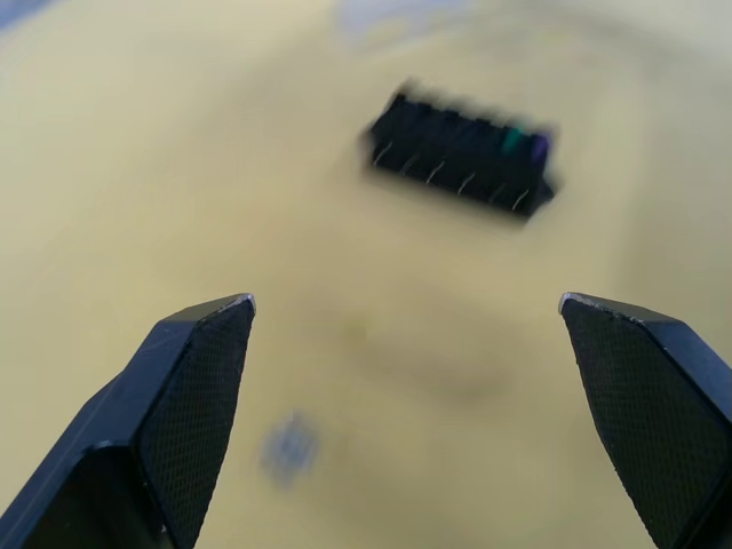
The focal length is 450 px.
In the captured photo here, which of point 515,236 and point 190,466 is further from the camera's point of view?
point 515,236

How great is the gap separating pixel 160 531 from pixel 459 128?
8.50 inches

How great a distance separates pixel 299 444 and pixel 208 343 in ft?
0.25

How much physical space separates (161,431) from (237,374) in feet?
0.11

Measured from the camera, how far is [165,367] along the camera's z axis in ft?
0.21

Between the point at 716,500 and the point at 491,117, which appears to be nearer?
the point at 716,500

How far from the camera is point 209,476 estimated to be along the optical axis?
0.08 m

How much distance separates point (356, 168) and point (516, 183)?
8.7 centimetres

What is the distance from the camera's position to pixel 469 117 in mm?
234

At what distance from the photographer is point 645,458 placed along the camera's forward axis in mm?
71

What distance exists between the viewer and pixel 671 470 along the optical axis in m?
0.07

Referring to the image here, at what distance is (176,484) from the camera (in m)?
0.06

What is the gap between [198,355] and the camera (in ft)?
0.23

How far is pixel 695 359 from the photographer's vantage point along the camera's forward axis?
0.217 feet

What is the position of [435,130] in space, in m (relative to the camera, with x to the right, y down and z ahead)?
(0.036, -0.073, 0.232)

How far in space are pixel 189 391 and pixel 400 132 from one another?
0.636ft

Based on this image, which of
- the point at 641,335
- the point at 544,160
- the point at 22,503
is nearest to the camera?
the point at 22,503

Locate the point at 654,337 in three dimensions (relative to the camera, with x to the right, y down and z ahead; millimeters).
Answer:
(46, 10, 71)

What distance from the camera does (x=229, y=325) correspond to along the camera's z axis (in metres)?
0.09

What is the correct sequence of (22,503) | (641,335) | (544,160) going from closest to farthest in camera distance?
1. (22,503)
2. (641,335)
3. (544,160)

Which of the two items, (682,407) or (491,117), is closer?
(682,407)

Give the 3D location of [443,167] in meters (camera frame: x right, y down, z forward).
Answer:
(0.040, -0.054, 0.230)
